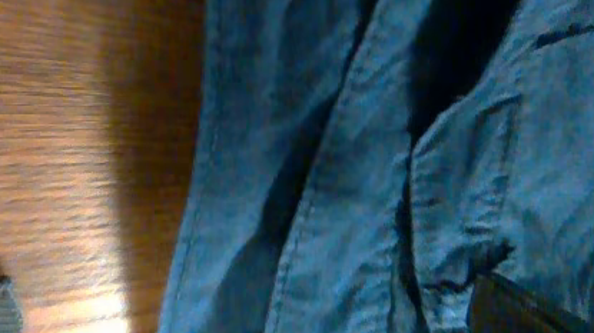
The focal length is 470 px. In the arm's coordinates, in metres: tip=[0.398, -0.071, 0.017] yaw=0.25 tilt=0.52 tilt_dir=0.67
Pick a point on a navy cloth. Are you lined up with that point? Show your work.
Navy cloth: at (451, 122)
Where the gripper would land: (202, 253)
Offset right in the picture ≈ 0.076 m
Offset up in the picture ≈ 0.027 m
Picture right, in the arm's axes = (cos(yaw), sin(yaw)) = (cos(0.25), sin(0.25)) = (0.969, 0.247)
Picture up, in the arm's axes = (-sin(yaw), cos(yaw)) = (-0.247, 0.969)
Move = offset right × picture right + offset up × picture up = 0.076 × (0.969, 0.247) + 0.027 × (-0.247, 0.969) = (0.067, 0.045) m
Target = tip + move = (0.398, -0.071) + (0.067, 0.045) = (0.465, -0.026) m
Length of the move = √(0.067² + 0.045²) = 0.081 m
Lined up (within 0.02 m)? 0.081 ≥ 0.02, so no
